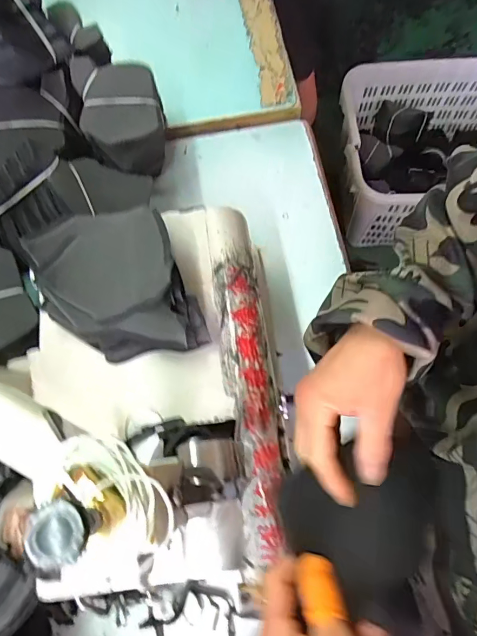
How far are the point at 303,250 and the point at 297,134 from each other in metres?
0.19

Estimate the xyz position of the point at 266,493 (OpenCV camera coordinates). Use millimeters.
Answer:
(24, 149, 359)

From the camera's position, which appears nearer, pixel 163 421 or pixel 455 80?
pixel 163 421

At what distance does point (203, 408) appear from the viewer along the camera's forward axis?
0.38m

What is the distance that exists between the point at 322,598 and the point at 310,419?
11.1 cm

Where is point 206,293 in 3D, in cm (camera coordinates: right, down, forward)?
(-3.2, -2.4, 41.3)

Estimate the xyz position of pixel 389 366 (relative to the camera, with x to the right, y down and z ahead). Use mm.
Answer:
(105, 34, 294)

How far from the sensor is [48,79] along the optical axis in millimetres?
523

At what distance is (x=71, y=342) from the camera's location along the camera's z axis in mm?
403

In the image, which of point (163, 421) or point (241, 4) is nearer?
point (163, 421)

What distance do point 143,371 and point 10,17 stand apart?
46.6cm

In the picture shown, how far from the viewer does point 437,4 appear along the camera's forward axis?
212.4 cm

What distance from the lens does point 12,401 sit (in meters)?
0.28

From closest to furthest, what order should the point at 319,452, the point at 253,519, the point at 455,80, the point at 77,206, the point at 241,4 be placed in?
the point at 319,452
the point at 253,519
the point at 77,206
the point at 241,4
the point at 455,80

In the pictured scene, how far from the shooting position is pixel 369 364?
0.30 meters

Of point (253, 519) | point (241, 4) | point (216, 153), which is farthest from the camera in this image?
point (241, 4)

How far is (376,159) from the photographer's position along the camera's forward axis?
130.9 cm

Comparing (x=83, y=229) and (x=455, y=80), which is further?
(x=455, y=80)

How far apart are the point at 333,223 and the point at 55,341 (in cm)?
39.7

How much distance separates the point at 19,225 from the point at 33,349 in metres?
0.16

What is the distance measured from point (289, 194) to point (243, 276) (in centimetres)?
25.3

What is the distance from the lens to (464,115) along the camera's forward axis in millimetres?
1454

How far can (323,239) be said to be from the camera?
59.7 cm
